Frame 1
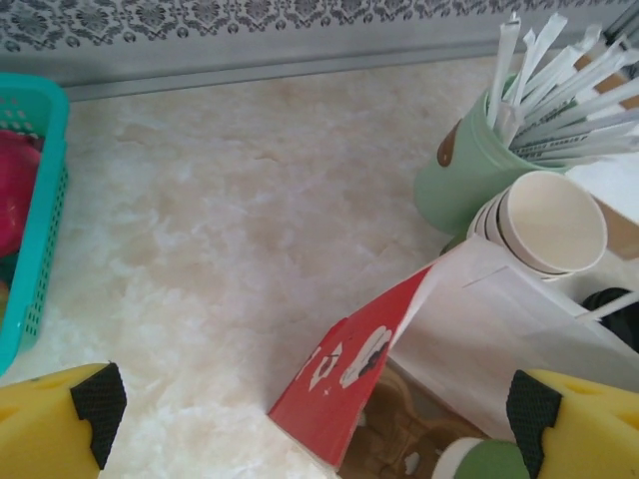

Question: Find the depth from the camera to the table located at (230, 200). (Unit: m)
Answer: 0.444 meters

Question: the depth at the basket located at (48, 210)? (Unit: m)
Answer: 0.304 meters

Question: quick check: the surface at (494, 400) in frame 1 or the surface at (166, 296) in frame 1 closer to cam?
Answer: the surface at (494, 400) in frame 1

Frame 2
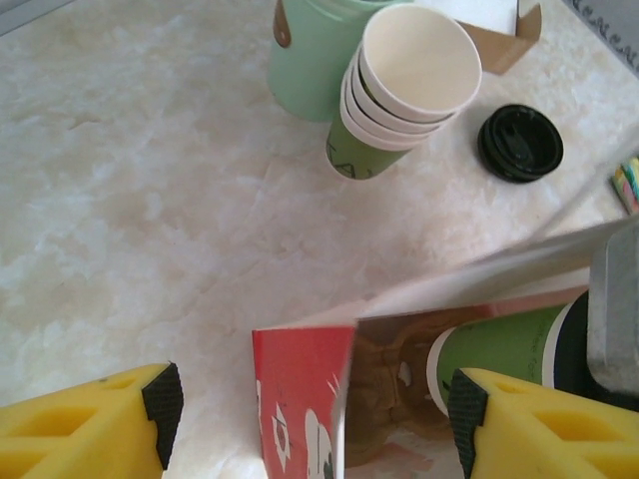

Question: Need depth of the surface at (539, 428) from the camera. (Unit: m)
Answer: 0.064 meters

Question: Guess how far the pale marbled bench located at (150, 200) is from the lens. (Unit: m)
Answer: 0.361 meters

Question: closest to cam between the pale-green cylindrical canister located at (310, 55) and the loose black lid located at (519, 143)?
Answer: the pale-green cylindrical canister

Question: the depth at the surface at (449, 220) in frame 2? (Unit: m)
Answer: 0.421 meters

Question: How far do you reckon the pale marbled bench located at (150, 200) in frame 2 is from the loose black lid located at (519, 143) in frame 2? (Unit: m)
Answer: 0.398 meters

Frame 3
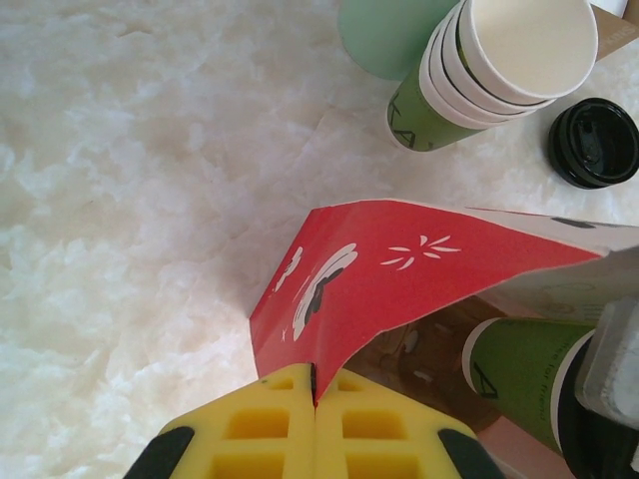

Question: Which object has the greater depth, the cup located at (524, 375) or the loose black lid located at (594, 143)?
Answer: the loose black lid

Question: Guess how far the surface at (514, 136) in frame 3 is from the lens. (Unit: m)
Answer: 0.404 meters

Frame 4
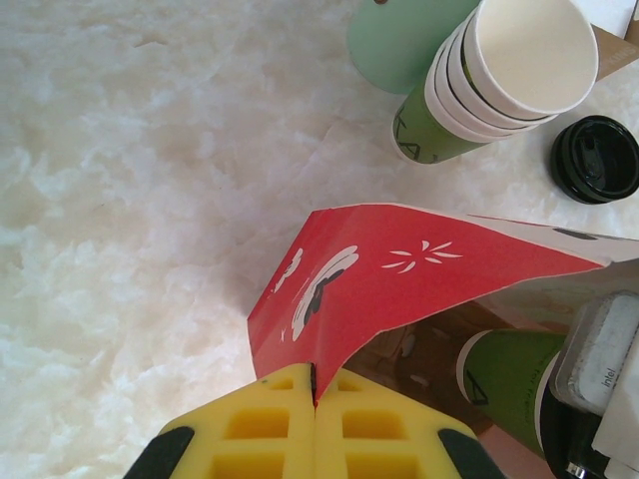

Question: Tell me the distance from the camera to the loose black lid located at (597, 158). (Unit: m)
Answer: 0.408 meters

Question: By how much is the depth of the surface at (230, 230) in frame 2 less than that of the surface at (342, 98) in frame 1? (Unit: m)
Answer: 0.148 meters

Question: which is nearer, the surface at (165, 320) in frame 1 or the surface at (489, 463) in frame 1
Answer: the surface at (489, 463) in frame 1

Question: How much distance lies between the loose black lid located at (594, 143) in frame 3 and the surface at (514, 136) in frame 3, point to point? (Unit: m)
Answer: 0.082 meters

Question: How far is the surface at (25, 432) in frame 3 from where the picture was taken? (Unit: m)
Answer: 0.294 meters

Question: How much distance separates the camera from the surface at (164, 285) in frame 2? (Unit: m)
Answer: 0.347 meters

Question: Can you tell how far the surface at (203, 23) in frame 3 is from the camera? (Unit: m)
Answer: 0.346 meters

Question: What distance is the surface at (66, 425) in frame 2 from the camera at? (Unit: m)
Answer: 0.073 meters

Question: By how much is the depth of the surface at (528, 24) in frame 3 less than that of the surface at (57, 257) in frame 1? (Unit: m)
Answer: 0.163 meters

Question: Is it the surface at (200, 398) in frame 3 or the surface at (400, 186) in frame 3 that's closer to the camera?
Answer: the surface at (200, 398) in frame 3

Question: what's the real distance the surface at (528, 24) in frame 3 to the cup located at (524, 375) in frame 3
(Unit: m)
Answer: 0.202 meters

